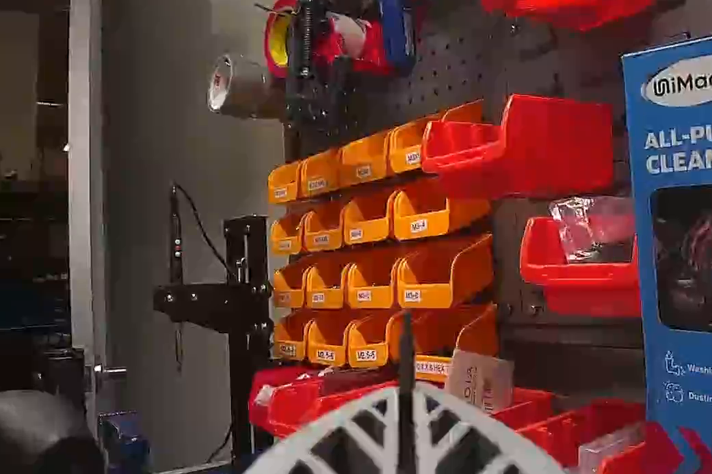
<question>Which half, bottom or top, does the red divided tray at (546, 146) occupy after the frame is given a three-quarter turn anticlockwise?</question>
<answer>bottom</answer>
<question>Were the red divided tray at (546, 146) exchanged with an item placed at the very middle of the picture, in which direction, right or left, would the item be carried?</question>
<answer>right</answer>
